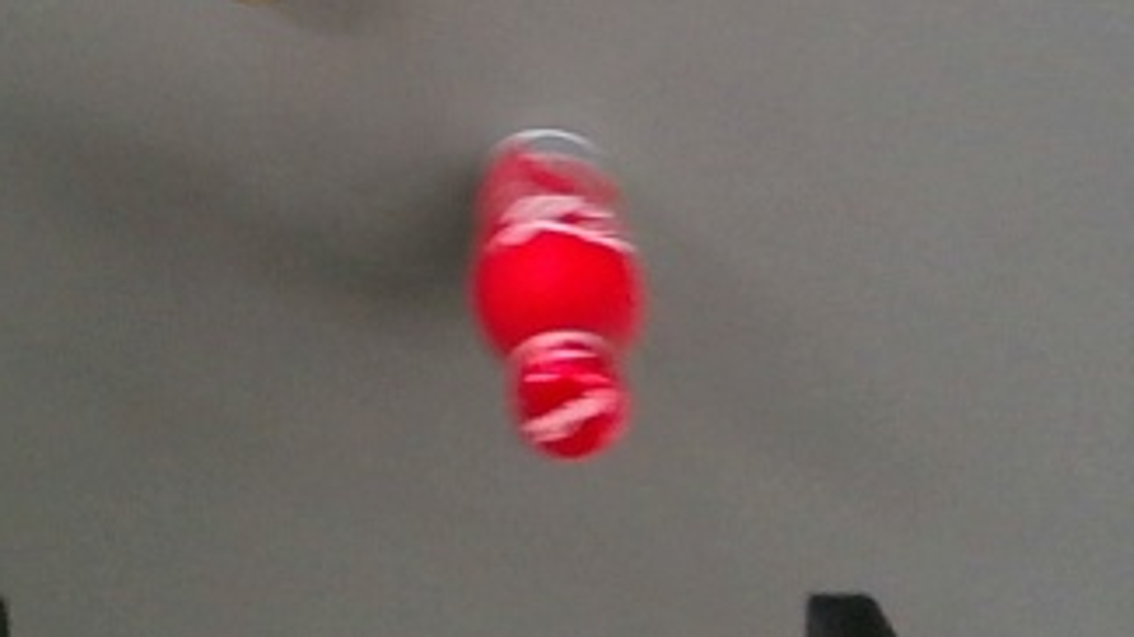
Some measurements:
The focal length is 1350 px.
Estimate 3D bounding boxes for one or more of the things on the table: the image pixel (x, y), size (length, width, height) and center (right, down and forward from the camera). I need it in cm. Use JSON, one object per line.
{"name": "red bottle", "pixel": [558, 295], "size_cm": [4.5, 3.3, 18.7], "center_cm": [-0.5, -1.9, 41.4]}

